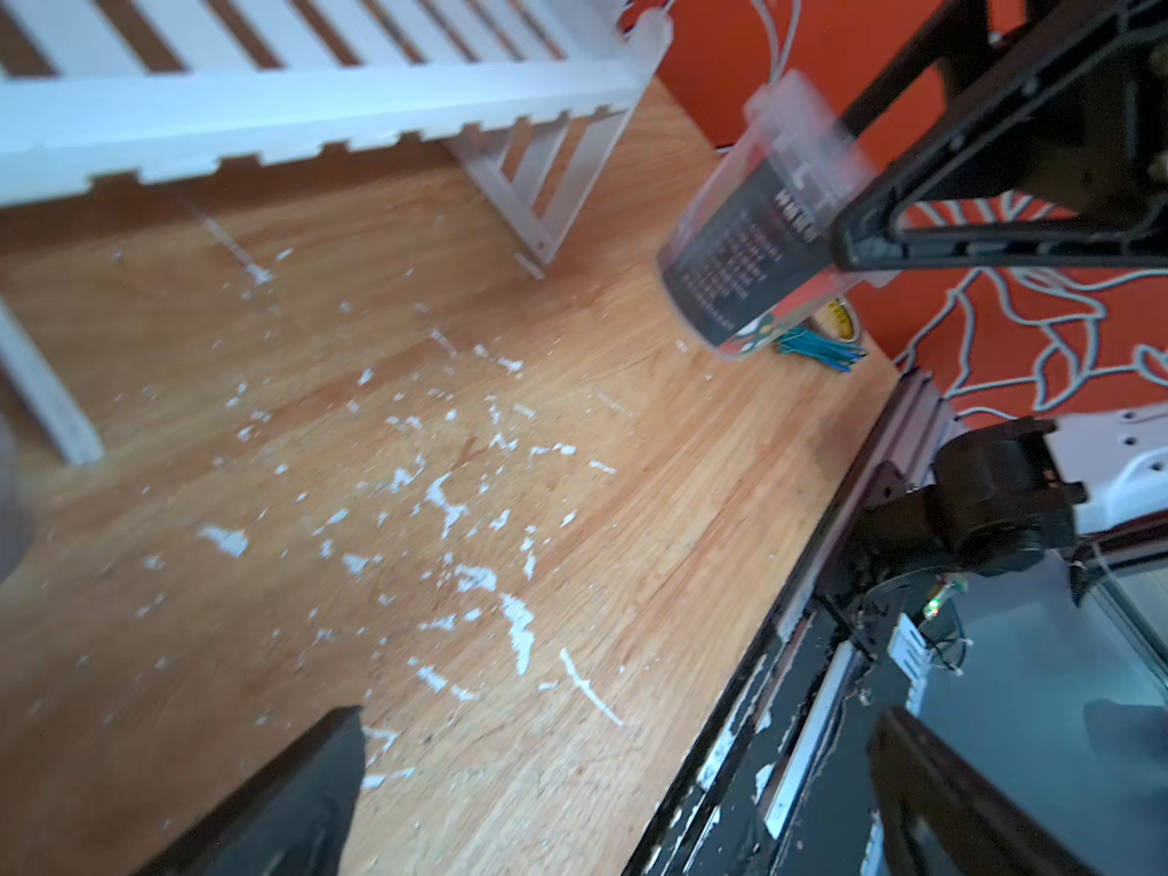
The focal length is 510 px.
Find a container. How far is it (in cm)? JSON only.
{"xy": [747, 270], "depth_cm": 17.1}
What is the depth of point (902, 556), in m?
0.416
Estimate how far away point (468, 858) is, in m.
0.218
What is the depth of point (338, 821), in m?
0.089
